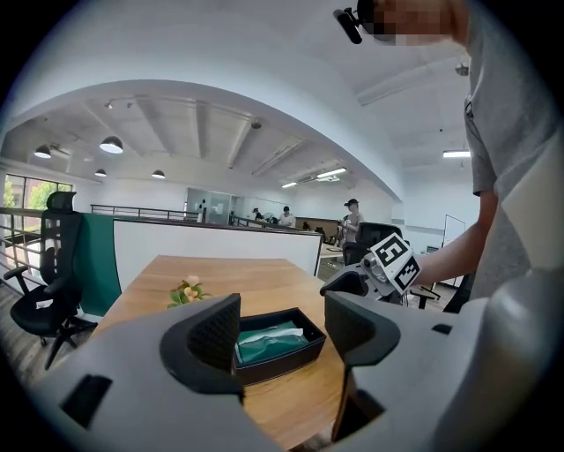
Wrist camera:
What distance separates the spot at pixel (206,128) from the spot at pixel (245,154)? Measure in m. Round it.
About 1.82 m apart.
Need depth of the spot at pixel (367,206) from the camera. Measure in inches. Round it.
Somewhere near 165 in.
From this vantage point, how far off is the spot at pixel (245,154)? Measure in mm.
I'd estimate 4864 mm.
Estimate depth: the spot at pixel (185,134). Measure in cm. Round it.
The spot at pixel (185,134) sits about 342 cm away.
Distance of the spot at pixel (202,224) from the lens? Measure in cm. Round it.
About 88 cm.
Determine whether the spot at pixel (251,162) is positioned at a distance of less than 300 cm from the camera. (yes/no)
no
